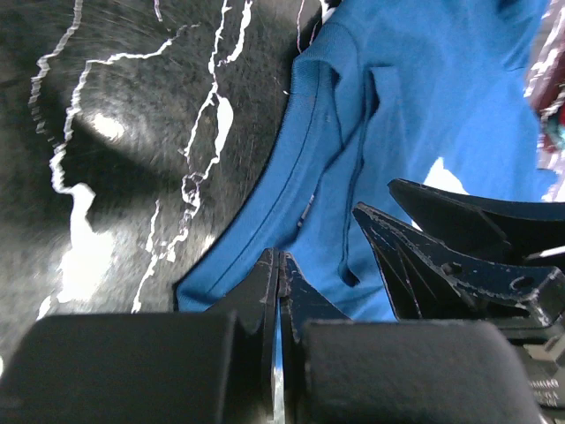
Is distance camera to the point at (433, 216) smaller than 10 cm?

no

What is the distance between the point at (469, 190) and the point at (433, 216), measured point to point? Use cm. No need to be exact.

about 19 cm

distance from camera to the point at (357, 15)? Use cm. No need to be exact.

about 18 cm

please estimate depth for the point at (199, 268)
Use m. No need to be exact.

about 0.19 m

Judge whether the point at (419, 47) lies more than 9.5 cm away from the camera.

yes

